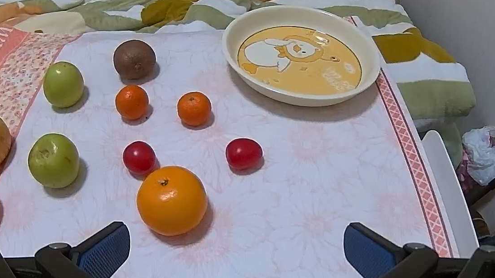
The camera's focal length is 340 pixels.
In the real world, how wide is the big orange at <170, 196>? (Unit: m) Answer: 0.057
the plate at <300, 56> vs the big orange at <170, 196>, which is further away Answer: plate
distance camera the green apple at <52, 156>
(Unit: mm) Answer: 282
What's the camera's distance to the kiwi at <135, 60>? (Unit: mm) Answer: 384
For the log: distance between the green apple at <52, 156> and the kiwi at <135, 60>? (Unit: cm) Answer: 16.0
